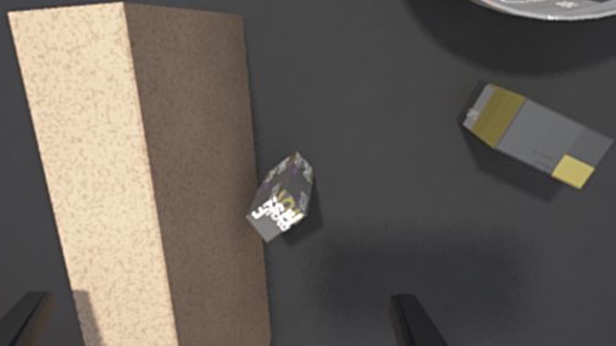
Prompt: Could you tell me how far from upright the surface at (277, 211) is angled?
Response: 90 degrees

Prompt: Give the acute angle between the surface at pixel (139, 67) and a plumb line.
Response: 0 degrees

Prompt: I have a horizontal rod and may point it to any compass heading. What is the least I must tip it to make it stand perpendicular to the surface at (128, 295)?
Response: 90 degrees

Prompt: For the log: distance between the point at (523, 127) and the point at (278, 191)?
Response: 10.1 cm

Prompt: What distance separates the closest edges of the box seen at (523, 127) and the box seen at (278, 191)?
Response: 8.0 cm

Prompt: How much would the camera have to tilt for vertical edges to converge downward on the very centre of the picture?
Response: 17 degrees

